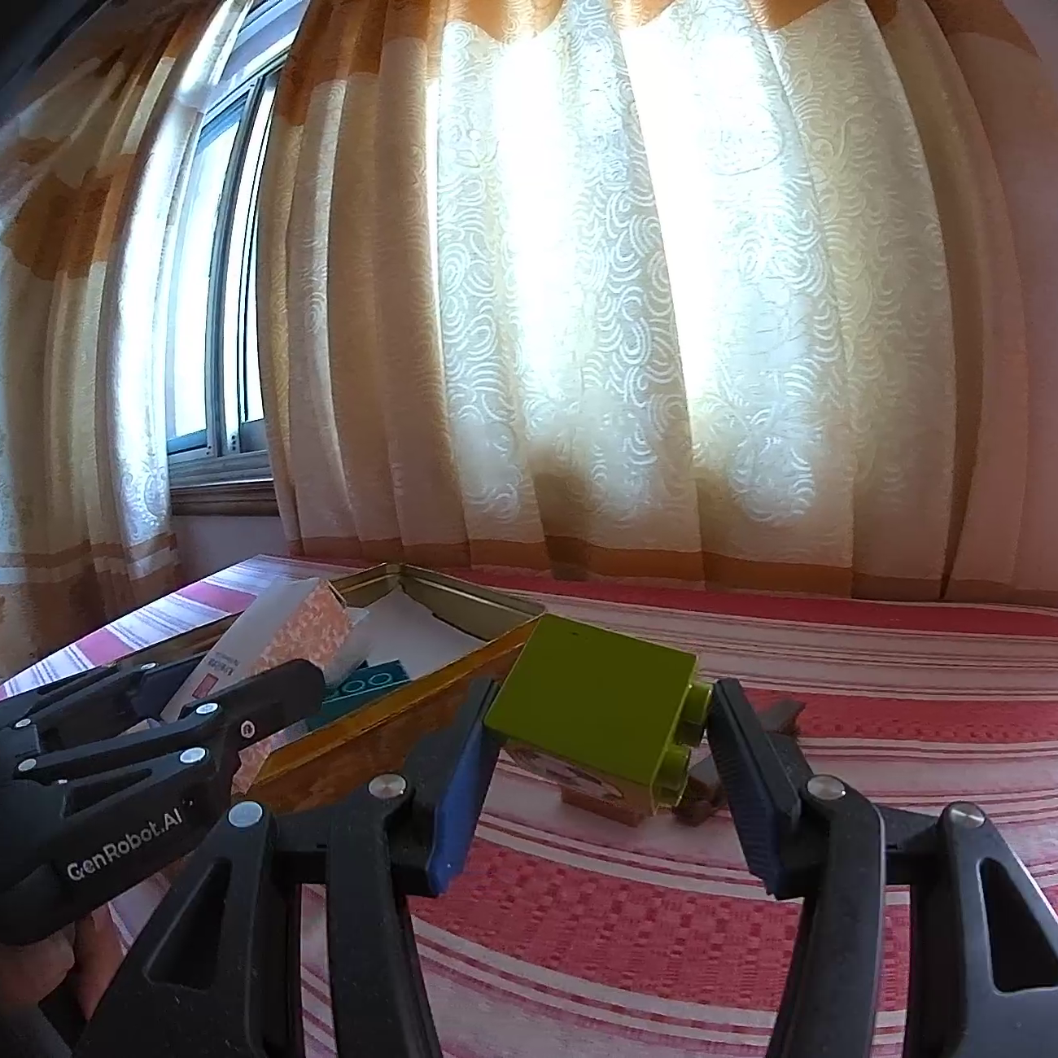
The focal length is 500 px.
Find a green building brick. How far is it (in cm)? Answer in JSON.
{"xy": [598, 710], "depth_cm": 9.9}
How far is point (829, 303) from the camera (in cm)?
36.3
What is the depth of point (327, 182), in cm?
41.8
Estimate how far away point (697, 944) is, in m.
0.146
